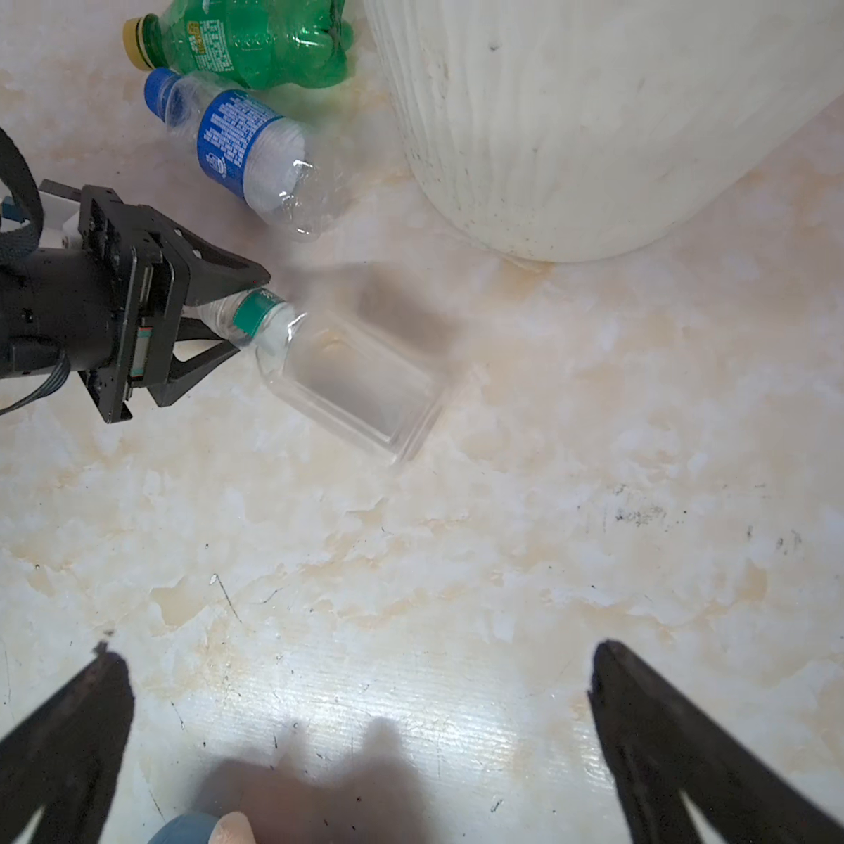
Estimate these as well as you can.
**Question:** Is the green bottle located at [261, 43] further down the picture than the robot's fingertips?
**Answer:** no

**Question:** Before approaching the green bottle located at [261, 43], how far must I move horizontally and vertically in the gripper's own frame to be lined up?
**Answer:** 5.9 cm to the left / 14.3 cm up

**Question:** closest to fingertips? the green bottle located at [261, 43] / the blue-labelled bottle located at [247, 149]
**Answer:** blue-labelled bottle

